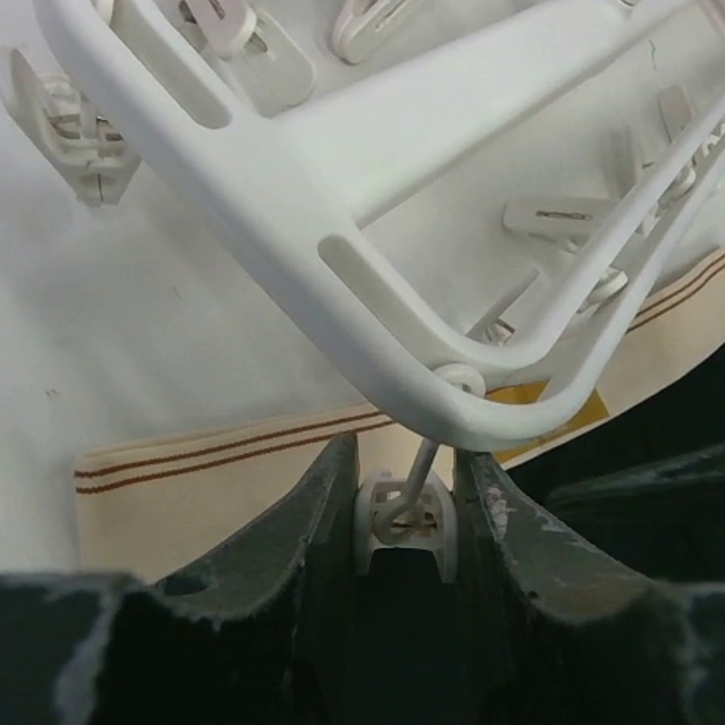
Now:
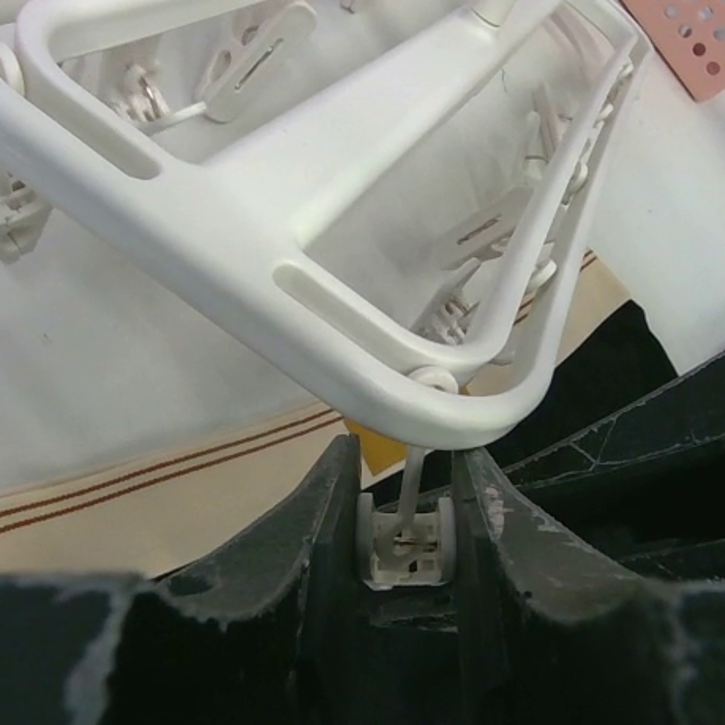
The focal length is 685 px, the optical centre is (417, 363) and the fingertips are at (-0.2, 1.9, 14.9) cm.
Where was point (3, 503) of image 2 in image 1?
[122, 456]
